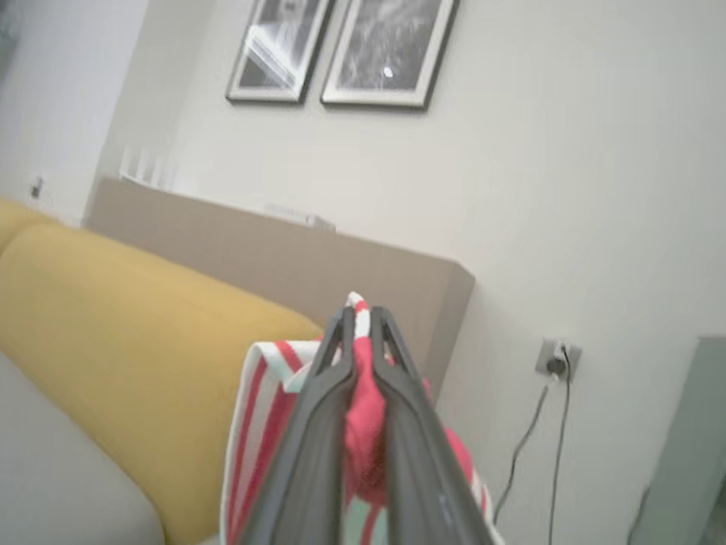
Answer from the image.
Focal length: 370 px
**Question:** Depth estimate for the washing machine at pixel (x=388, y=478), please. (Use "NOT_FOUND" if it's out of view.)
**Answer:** NOT_FOUND

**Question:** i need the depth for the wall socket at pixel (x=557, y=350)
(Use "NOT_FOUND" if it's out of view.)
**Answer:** 90.4 centimeters

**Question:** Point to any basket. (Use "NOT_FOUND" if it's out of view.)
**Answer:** NOT_FOUND

